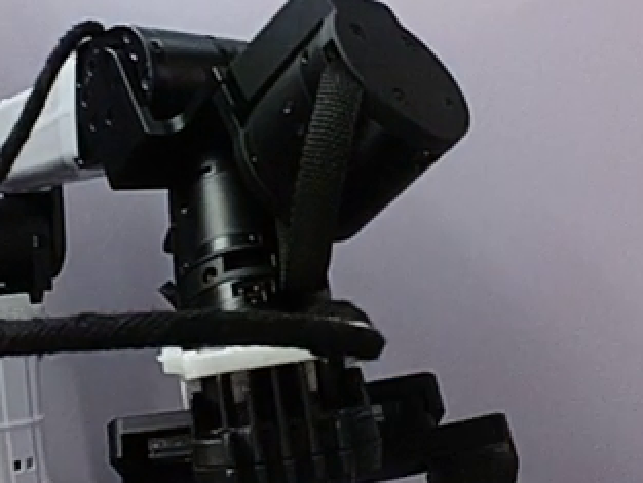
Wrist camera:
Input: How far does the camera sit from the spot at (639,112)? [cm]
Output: The depth is 62.5 cm.
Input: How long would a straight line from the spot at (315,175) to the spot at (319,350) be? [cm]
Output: Close to 8.0 cm.
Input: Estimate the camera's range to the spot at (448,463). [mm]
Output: Looks like 222 mm.
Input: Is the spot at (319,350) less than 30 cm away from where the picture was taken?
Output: Yep.
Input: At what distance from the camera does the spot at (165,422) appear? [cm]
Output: Close to 20.3 cm.
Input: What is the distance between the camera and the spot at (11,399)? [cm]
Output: It's roughly 44.7 cm from the lens.
